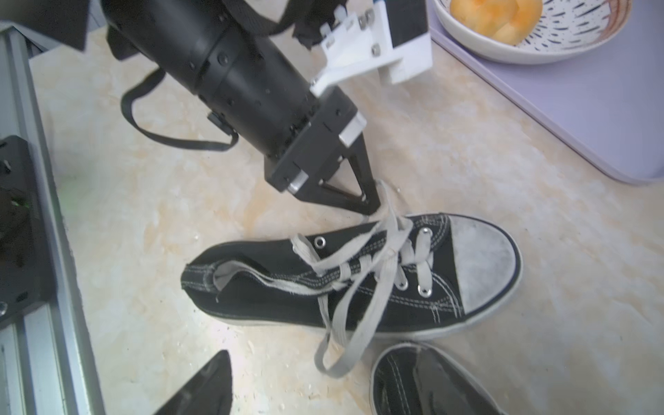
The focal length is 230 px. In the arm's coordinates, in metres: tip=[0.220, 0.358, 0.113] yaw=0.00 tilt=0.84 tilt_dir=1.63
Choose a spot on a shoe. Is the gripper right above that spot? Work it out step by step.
Shoe: pixel (441, 261)
Where the gripper would land: (335, 337)
Offset right in the picture ≈ 0.081 m
Offset up in the picture ≈ 0.050 m
Picture right, in the arm's axes = (cos(yaw), sin(yaw)) = (cos(0.00), sin(0.00)) = (1.000, 0.000)
Picture up, in the arm's axes = (-sin(yaw), cos(yaw)) = (0.000, 1.000)
Move = offset right * picture right + offset up * picture up = 0.081 * (1.000, 0.000) + 0.050 * (0.000, 1.000) = (0.081, 0.050) m
Target = tip + move = (0.220, 0.358) + (0.081, 0.050) = (0.301, 0.408) m
Distance to move = sqrt(0.081^2 + 0.050^2) = 0.095 m
Lined up (within 0.02 m)? 0.095 >= 0.02, so no
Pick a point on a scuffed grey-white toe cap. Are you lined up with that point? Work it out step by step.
Scuffed grey-white toe cap: pixel (487, 257)
Where the gripper would land: (335, 337)
Offset right in the picture ≈ 0.116 m
Offset up in the picture ≈ 0.053 m
Picture right, in the arm's axes = (cos(yaw), sin(yaw)) = (cos(0.00), sin(0.00)) = (1.000, 0.000)
Picture up, in the arm's axes = (-sin(yaw), cos(yaw)) = (0.000, 1.000)
Move = offset right * picture right + offset up * picture up = 0.116 * (1.000, 0.000) + 0.053 * (0.000, 1.000) = (0.116, 0.053) m
Target = tip + move = (0.220, 0.358) + (0.116, 0.053) = (0.336, 0.411) m
Distance to move = sqrt(0.116^2 + 0.053^2) = 0.128 m
Lined up (within 0.02 m)? 0.128 >= 0.02, so no
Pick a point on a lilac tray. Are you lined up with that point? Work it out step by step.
Lilac tray: pixel (593, 97)
Where the gripper would land: (335, 337)
Offset right in the picture ≈ 0.267 m
Offset up in the picture ≈ 0.213 m
Picture right, in the arm's axes = (cos(yaw), sin(yaw)) = (cos(0.00), sin(0.00)) = (1.000, 0.000)
Picture up, in the arm's axes = (-sin(yaw), cos(yaw)) = (0.000, 1.000)
Move = offset right * picture right + offset up * picture up = 0.267 * (1.000, 0.000) + 0.213 * (0.000, 1.000) = (0.267, 0.213) m
Target = tip + move = (0.220, 0.358) + (0.267, 0.213) = (0.487, 0.571) m
Distance to move = sqrt(0.267^2 + 0.213^2) = 0.342 m
Lined up (within 0.02 m)? 0.342 >= 0.02, so no
